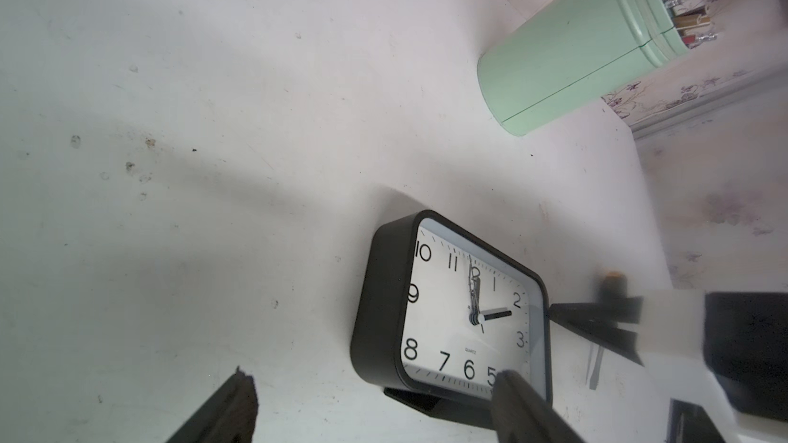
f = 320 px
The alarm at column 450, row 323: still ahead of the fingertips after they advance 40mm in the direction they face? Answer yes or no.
Yes.
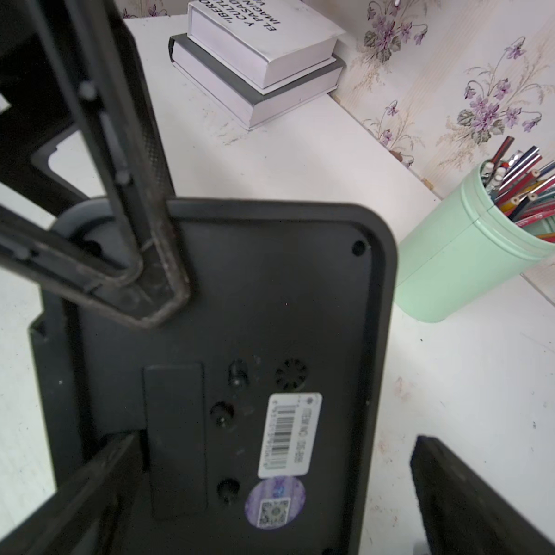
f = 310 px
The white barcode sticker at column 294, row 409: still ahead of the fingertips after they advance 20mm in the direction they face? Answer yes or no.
No.
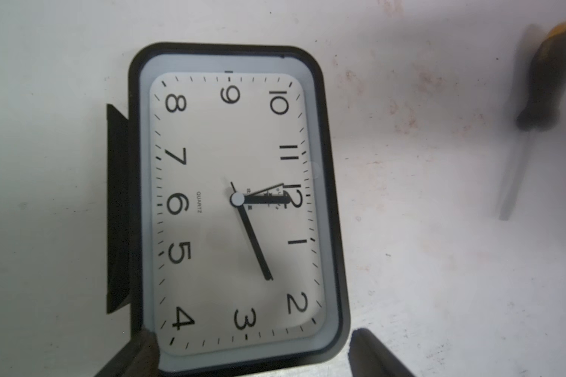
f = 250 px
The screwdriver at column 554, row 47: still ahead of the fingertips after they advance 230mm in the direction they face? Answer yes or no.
No.
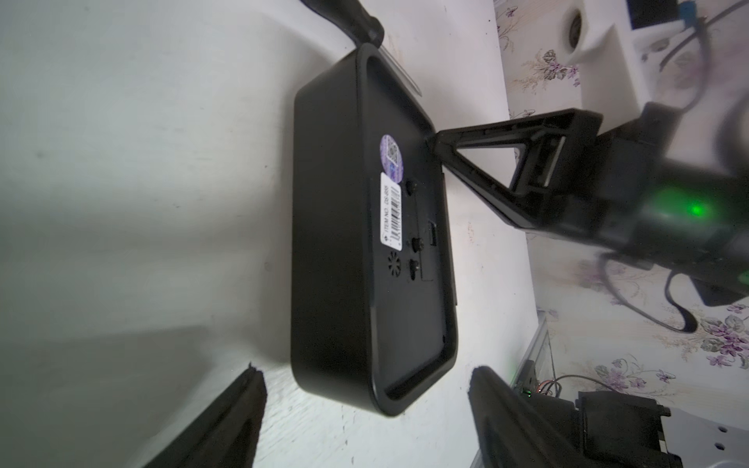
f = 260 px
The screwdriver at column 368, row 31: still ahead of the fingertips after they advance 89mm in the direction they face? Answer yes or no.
Yes.
